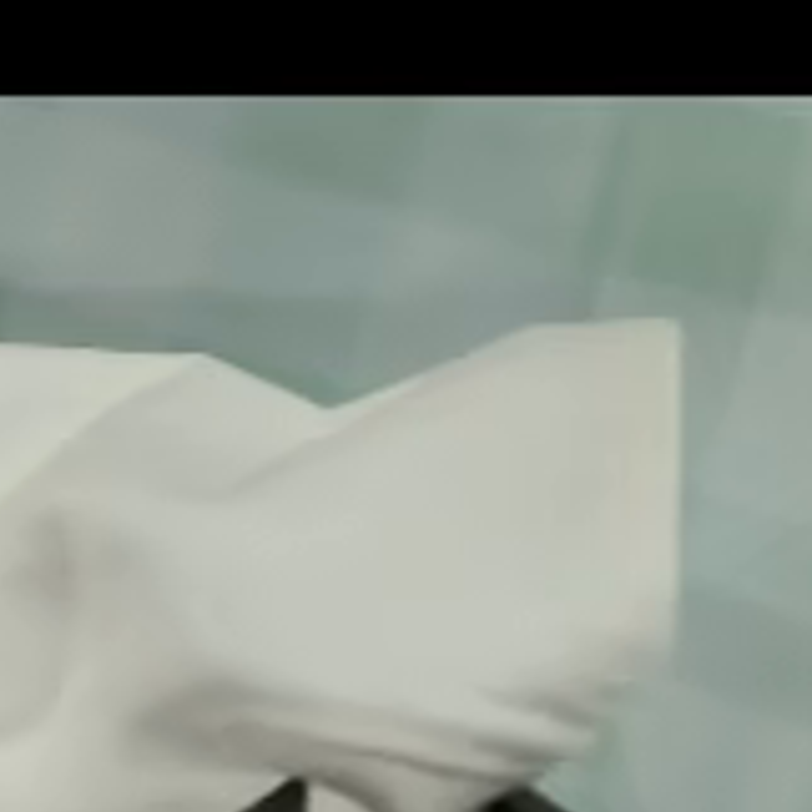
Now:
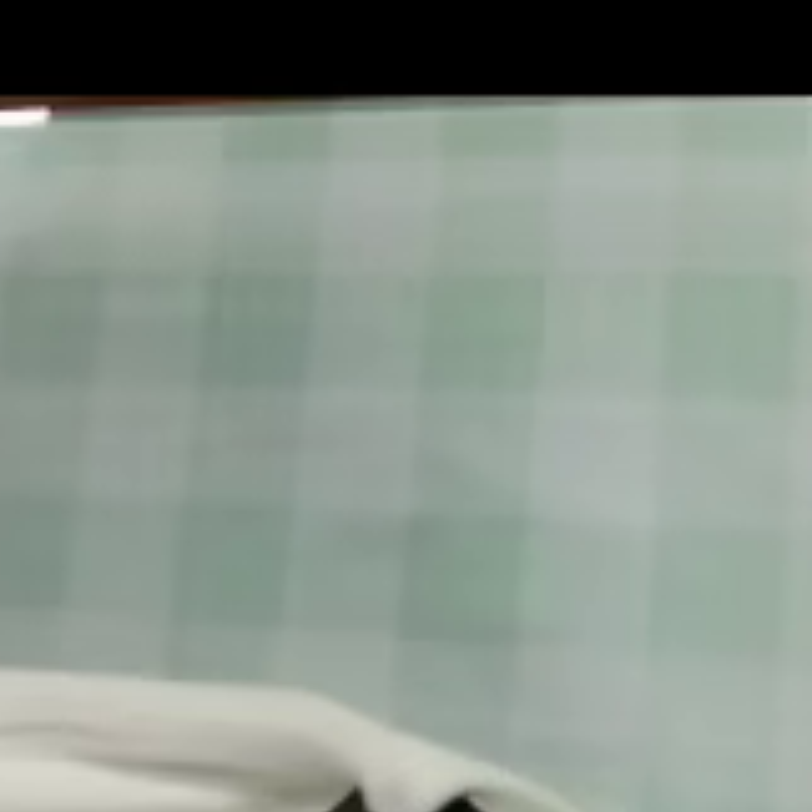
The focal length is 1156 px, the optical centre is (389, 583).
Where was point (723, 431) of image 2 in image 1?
out of view
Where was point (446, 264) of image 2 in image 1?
out of view
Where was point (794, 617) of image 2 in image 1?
out of view
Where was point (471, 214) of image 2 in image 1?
out of view
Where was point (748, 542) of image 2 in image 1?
out of view
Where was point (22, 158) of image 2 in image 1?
out of view
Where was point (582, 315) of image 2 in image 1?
out of view
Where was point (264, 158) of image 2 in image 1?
out of view
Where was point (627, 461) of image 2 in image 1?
out of view
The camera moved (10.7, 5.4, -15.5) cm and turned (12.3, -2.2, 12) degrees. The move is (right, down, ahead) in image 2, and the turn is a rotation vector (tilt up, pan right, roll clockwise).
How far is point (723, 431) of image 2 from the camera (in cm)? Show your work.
Same point in image 1: out of view, so can't triangulate
Depth ~ 37.1 cm
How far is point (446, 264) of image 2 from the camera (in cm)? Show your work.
Same point in image 1: out of view, so can't triangulate
Depth ~ 40.4 cm
